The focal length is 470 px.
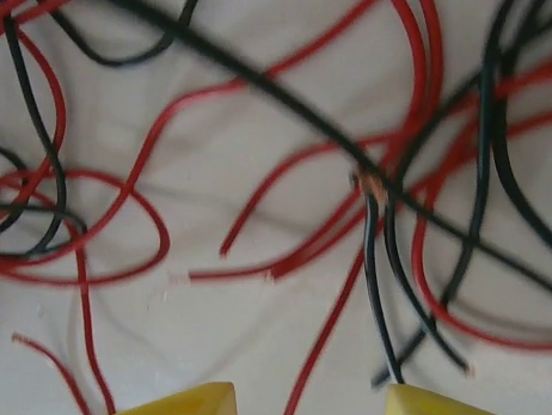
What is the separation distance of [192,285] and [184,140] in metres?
0.054

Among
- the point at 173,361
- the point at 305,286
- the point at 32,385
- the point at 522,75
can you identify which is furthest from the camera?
the point at 32,385

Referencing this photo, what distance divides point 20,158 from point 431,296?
17.1cm

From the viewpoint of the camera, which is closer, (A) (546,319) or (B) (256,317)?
(A) (546,319)

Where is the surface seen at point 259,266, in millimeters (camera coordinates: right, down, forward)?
(-5, 20, 163)

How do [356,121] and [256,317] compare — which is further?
[256,317]

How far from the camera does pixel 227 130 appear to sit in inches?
6.10

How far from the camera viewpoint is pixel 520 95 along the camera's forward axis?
11.6 centimetres

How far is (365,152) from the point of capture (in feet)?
0.438

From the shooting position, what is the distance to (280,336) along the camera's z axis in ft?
0.549

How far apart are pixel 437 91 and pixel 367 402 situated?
106 millimetres

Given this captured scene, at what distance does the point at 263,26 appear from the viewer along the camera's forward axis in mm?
141

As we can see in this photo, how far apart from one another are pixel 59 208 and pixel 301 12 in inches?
4.72

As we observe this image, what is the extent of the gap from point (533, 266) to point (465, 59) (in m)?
0.059

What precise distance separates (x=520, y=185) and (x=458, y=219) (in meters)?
0.018

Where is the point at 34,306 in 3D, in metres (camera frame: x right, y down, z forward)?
(-0.113, 0.047, 0.223)

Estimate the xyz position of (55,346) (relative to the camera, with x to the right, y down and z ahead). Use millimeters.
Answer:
(-105, 66, 225)

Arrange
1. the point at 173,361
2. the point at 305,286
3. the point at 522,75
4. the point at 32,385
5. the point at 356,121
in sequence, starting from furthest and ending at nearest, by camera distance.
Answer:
the point at 32,385, the point at 173,361, the point at 305,286, the point at 356,121, the point at 522,75

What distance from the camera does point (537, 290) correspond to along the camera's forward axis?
0.411 feet

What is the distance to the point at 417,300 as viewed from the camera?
140 millimetres

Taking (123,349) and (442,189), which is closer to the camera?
(442,189)

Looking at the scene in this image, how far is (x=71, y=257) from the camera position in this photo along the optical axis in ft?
0.665

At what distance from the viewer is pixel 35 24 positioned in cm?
17.8
